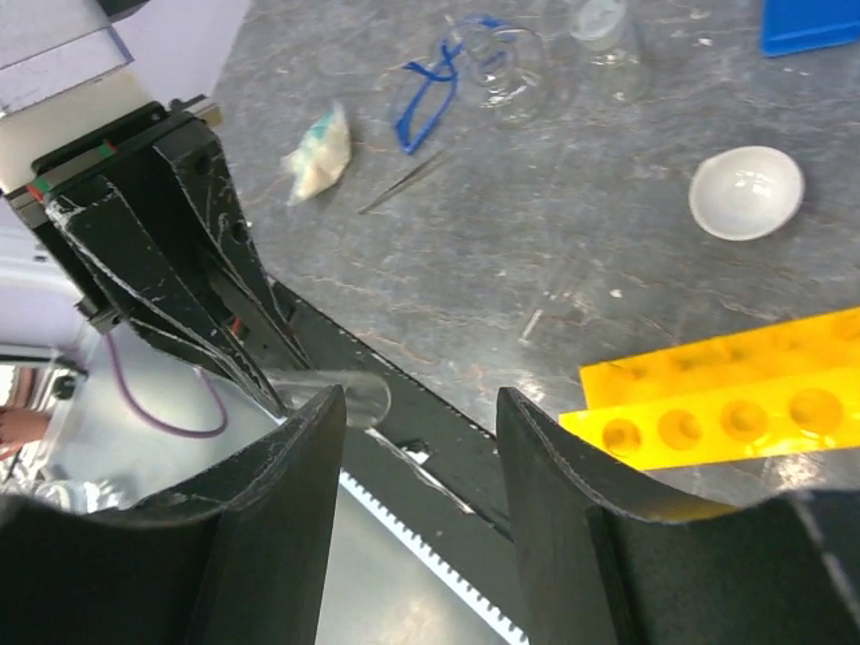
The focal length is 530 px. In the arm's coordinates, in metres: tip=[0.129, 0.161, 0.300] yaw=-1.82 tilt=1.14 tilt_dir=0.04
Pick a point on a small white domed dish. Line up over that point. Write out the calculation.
Small white domed dish: pixel (745, 188)
Going straight down, the gripper lands at: (602, 410)
Offset right in the picture: about 0.089 m
Offset up in the picture: about 0.150 m
Picture right, in the arm's axes = (cos(yaw), sin(yaw)) = (cos(-1.82), sin(-1.82)) = (-0.247, -0.969)
Picture up, in the arm's axes = (-sin(yaw), cos(yaw)) = (0.969, -0.247)
Move = offset right * picture right + offset up * picture up = 0.089 * (-0.247, -0.969) + 0.150 * (0.969, -0.247) = (0.123, -0.123) m
Goal = tip + move = (0.129, 0.161) + (0.123, -0.123) = (0.252, 0.038) m
Length of the move = sqrt(0.123^2 + (-0.123)^2) = 0.174 m
Lined up before the move (within 0.02 m)? 0.174 >= 0.02, so no
